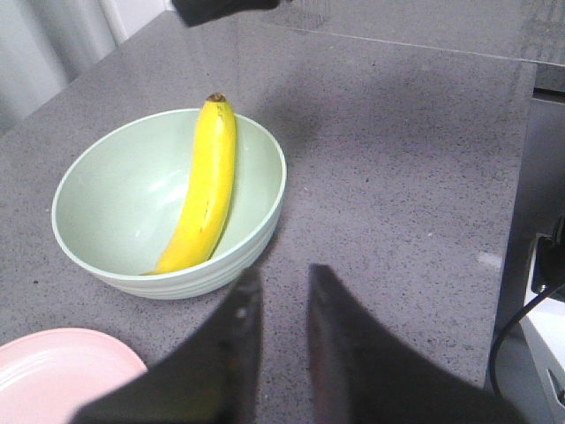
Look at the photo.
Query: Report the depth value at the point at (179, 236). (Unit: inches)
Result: around 15.0 inches
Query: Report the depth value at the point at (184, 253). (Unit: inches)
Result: around 14.3 inches
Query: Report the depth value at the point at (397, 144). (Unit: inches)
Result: around 20.5 inches
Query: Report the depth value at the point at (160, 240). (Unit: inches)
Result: around 17.0 inches
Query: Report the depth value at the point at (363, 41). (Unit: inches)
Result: around 26.8 inches
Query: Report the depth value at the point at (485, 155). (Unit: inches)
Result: around 19.6 inches
